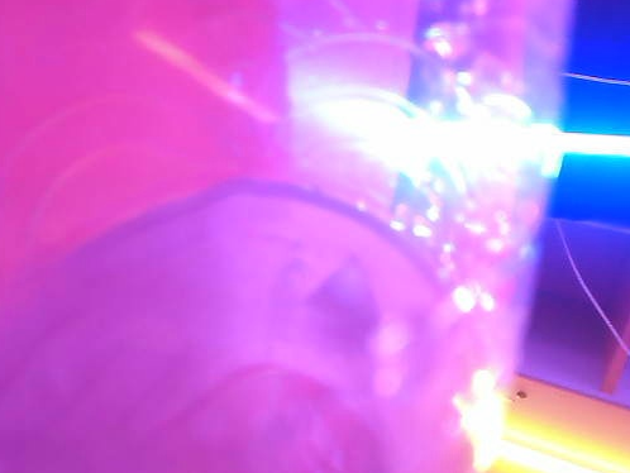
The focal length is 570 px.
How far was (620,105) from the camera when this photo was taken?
38.47 inches

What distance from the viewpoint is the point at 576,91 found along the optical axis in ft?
3.26

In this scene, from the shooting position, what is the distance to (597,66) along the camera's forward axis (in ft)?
3.24

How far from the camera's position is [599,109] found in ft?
3.23

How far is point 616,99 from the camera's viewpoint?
0.98 m
